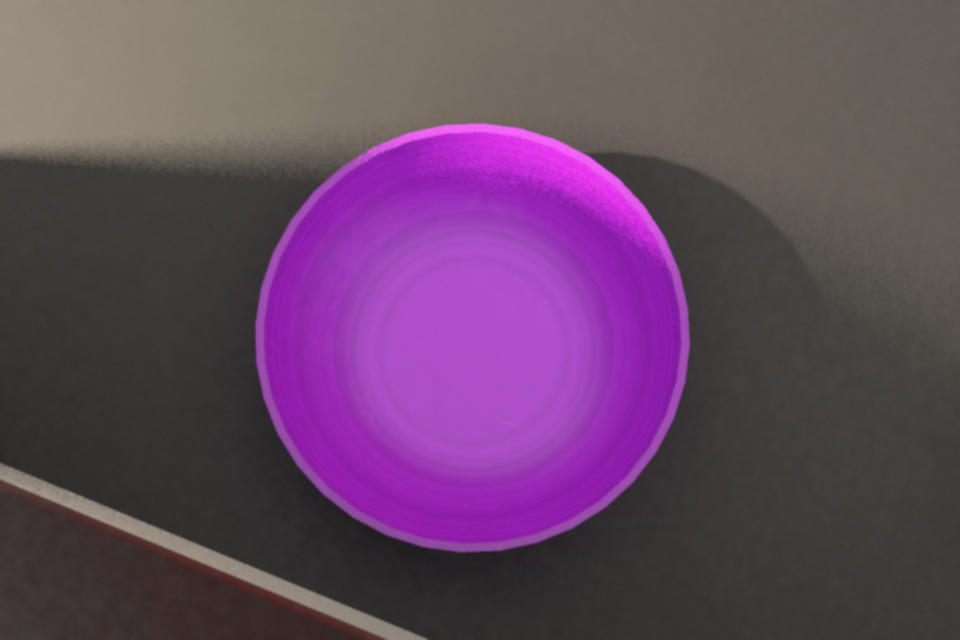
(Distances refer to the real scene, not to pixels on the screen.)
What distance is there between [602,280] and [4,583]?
0.257 m

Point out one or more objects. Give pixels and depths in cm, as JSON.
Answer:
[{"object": "bowl", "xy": [472, 338], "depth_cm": 93.8}]

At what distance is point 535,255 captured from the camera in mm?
943

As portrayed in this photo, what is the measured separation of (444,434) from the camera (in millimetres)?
932

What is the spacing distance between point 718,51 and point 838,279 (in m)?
0.103

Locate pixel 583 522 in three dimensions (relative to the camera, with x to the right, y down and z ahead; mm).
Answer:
(40, 78, 929)

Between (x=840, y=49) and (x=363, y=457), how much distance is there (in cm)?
25.0

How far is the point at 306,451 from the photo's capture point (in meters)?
0.900

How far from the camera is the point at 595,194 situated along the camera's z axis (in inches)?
36.24

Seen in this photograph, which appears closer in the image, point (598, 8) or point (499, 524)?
point (499, 524)

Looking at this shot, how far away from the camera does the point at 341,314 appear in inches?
36.79

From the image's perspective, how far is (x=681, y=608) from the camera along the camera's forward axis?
0.923 metres

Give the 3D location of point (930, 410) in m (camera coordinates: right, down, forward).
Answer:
(0.174, 0.035, 0.936)

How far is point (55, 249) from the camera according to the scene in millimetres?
950

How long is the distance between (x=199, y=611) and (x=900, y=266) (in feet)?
0.994

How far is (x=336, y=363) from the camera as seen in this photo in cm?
93.1
